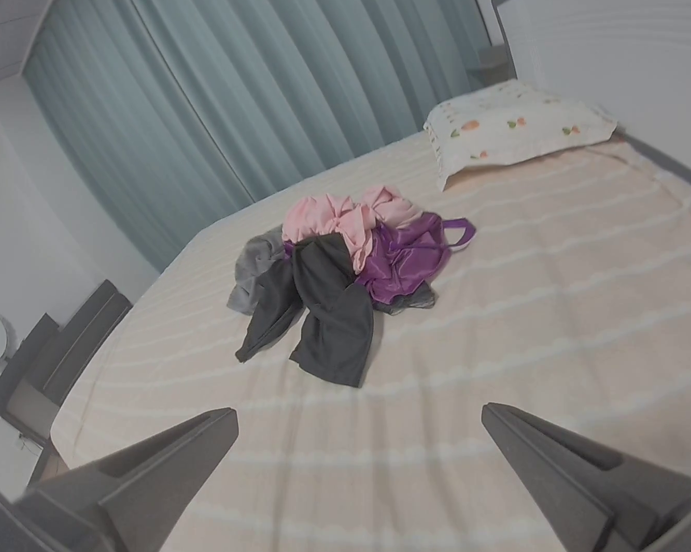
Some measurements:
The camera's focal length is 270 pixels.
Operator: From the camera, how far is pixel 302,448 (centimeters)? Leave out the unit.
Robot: 27.9
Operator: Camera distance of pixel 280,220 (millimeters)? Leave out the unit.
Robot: 967
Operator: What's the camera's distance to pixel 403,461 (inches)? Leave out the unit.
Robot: 8.7
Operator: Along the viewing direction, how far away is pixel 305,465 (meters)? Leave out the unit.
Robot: 0.261
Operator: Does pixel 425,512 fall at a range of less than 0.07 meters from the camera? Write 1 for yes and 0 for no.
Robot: 0
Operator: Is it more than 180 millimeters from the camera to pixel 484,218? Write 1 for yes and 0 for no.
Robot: 1
